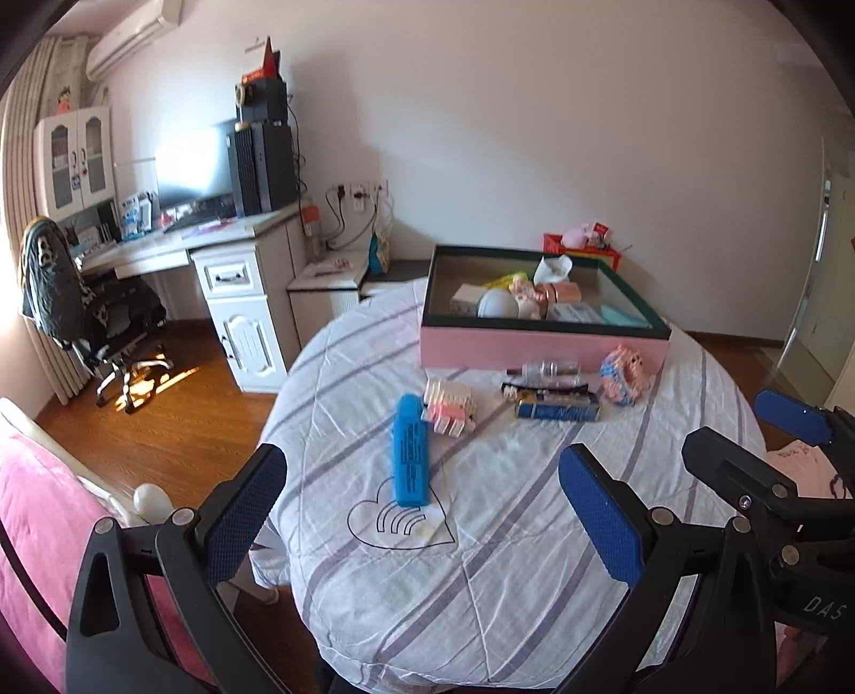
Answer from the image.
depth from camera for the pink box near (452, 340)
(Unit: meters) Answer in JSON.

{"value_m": 0.315}

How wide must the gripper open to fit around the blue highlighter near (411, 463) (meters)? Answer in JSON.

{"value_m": 0.025}

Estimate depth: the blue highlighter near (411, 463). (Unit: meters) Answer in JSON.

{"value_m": 0.222}

